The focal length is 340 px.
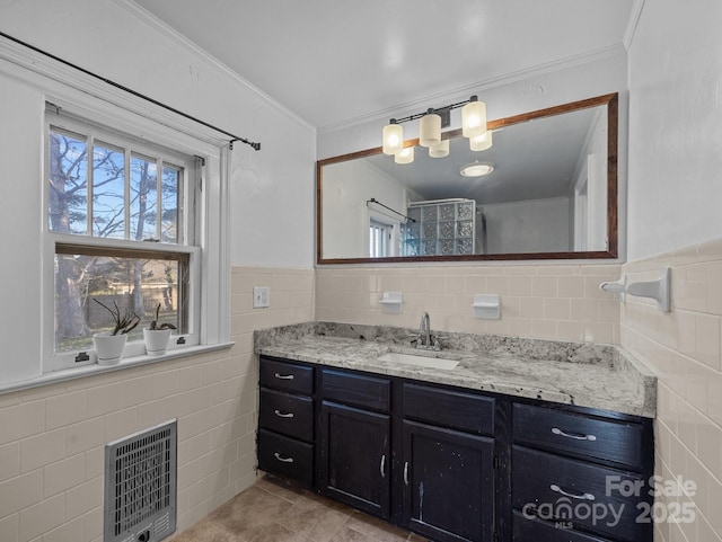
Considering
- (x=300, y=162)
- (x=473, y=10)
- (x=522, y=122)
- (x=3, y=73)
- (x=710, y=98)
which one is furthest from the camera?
(x=300, y=162)

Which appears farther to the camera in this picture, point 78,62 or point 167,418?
point 167,418

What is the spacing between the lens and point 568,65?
1.79 meters

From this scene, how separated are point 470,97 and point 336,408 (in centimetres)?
187

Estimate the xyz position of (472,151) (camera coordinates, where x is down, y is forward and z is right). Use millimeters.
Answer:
(-714, 2031, 664)

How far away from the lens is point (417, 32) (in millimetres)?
1598

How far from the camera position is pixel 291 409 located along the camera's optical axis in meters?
1.95

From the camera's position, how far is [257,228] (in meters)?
2.11

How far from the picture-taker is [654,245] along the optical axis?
1217mm

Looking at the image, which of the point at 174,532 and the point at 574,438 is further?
the point at 174,532

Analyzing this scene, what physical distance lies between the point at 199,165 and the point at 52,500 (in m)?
1.57

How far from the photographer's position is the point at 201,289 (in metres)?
1.84

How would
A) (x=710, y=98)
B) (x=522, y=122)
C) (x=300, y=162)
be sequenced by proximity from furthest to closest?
(x=300, y=162), (x=522, y=122), (x=710, y=98)

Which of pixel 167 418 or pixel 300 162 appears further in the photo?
pixel 300 162

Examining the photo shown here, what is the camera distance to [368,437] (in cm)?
170

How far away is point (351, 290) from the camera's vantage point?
2.46m

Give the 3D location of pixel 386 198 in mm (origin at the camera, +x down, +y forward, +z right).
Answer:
(-498, 2346, 175)

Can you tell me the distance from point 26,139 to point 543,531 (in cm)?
240

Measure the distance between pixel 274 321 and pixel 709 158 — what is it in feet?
6.83

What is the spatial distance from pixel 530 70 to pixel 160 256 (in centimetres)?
219

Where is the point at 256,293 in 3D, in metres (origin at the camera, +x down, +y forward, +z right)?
(0.14, 2.10, -0.64)

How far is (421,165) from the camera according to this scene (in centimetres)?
220

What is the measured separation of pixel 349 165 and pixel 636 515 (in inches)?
91.9
